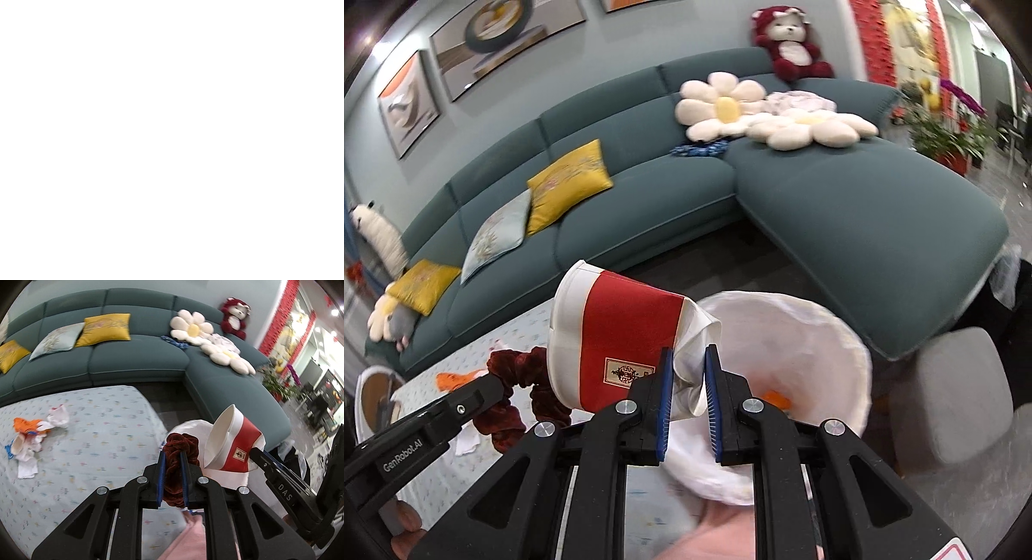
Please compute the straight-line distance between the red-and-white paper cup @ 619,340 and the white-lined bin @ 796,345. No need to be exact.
About 0.30 metres
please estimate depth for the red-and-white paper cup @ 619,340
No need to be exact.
About 0.13 metres
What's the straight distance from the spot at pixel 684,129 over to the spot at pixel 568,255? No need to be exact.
About 0.85 metres
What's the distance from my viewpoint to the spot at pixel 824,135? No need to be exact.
About 0.66 metres
